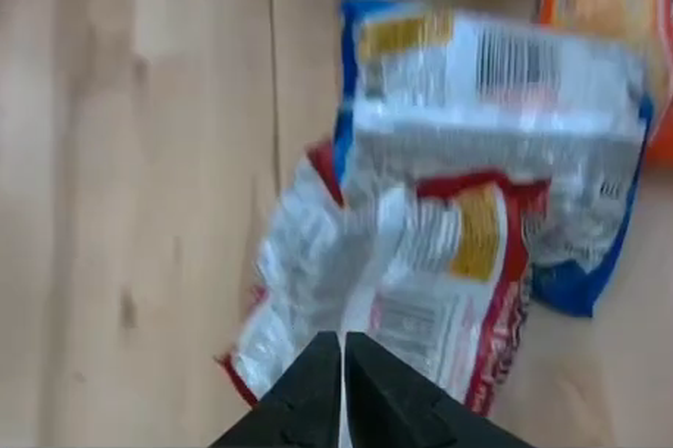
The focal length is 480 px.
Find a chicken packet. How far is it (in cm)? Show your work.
Location: (481, 93)
Edges: (337, 125), (635, 187)
Span in the image = √((635 − 337)² + (187 − 125)²) = 304 px
True span ≈ 12.2 cm
Distance from the camera = focal length × true span ÷ span in the image = 480 × 12.2 ÷ 304 = 19.3 cm
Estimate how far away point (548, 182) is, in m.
0.182
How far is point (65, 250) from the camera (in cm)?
26.8
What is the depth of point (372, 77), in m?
0.203
